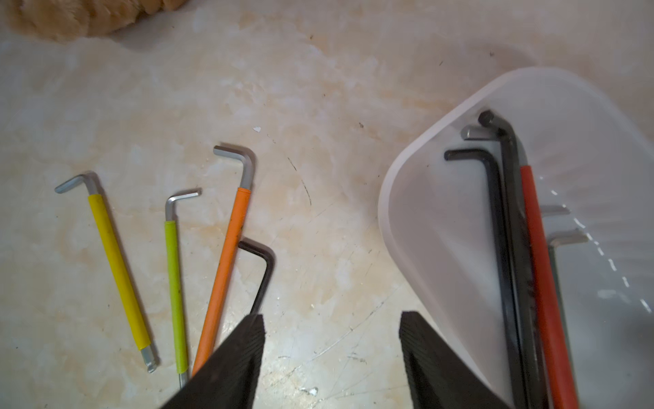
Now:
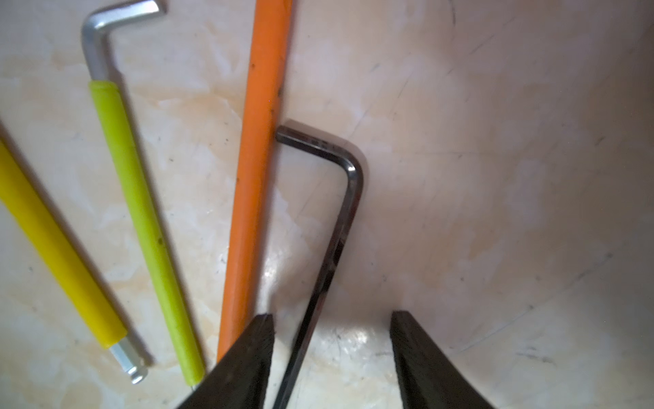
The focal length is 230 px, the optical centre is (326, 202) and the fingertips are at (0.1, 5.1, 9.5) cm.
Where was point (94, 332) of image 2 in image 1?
[135, 340]
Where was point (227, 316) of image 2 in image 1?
[204, 334]
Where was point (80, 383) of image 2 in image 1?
[113, 378]
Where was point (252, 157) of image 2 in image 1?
[226, 254]
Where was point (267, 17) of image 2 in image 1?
[238, 202]
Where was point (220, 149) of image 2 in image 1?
[214, 249]
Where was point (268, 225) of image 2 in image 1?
[231, 284]
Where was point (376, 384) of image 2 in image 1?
[278, 376]
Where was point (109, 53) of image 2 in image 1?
[174, 208]
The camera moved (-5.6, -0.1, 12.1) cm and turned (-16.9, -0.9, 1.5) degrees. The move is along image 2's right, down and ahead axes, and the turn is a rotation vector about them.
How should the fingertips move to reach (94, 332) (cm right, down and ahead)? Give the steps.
Match in image 1: (135, 340)
Lens distortion: small
Without the rotation = (135, 340) rotated by (16.9, 0.9, -1.5) degrees = (165, 263)
Shift in x = 165 - 94 = 71 px
Pixels from centre = 165 - 326 = -161 px
Depth = (focal length × move right - pixels from centre × move ahead) / shift = (230 × (-5.6) - (-161) × 12.1) / 71 = (-1288 - (-1948.1)) / 71 = 660.1 / 71 = 9.3 cm
Right of the camera ≈ -9.5 cm
Down from the camera ≈ 4.9 cm
From the fingertips = (right, down, depth) - fingertips = (-9.5, 4.9, 9.3) - (0.1, 5.1, 9.5) = (-9.6, -0.2, -0.2) cm
Is that point where the fingertips would close? no
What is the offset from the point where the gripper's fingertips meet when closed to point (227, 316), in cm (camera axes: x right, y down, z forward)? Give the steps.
Match in image 1: (204, 334)
Lens distortion: small, but non-square pixels can throw off triangulation
Depth by eye ≈ 9.3 cm
Right of the camera ≈ -4.0 cm
Down from the camera ≈ 4.3 cm
From the fingertips = (right, down, depth) - fingertips = (-4.0, 4.3, 9.3) - (0.1, 5.1, 9.5) = (-4.1, -0.8, -0.2) cm
Is that point where the fingertips would close? maybe
